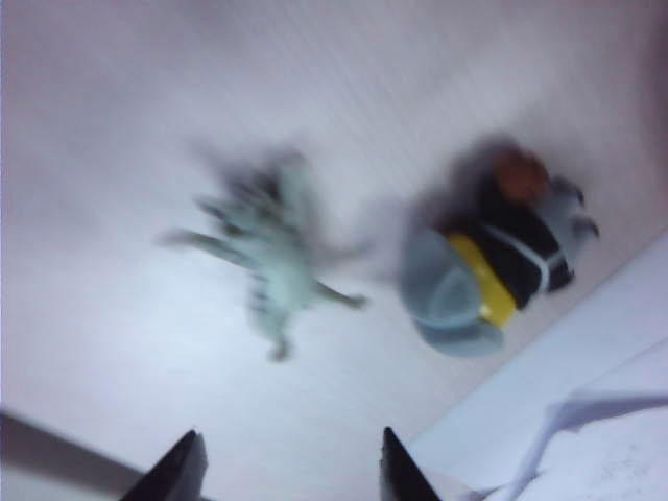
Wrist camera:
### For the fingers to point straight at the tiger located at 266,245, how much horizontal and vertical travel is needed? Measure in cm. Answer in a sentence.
Lining the jaws up with the tiger located at 266,245 requires a translation of 1.2 cm left and 1.5 cm up.

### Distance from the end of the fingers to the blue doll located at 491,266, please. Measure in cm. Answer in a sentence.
The blue doll located at 491,266 sits 7.1 cm from the gripper's fingertips.

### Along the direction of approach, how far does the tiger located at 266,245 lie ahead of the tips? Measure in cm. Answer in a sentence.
Moving straight along its axis, the tool tip reaches the level of the tiger located at 266,245 after 4.8 cm.

